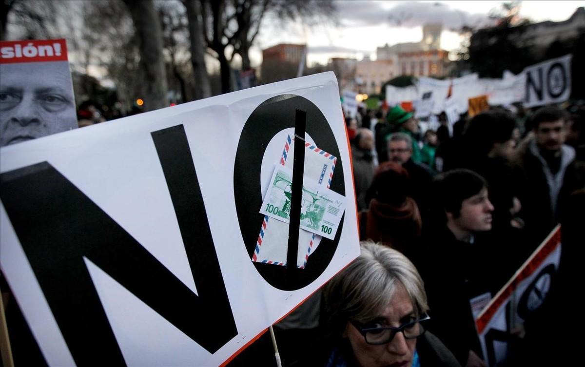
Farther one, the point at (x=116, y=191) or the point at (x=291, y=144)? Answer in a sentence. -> The point at (x=291, y=144) sits farther back.
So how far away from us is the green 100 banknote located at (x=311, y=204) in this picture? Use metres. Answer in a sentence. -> It's about 0.882 m away.
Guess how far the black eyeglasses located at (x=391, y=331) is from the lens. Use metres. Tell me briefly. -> Roughly 0.952 m.
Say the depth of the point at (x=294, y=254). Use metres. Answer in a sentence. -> It's roughly 0.864 m from the lens.
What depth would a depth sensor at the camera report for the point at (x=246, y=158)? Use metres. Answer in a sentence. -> The camera is 0.818 m from the point at (x=246, y=158).
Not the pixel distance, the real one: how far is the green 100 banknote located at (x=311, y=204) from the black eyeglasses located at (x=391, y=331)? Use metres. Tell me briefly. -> Somewhere around 0.296 m.
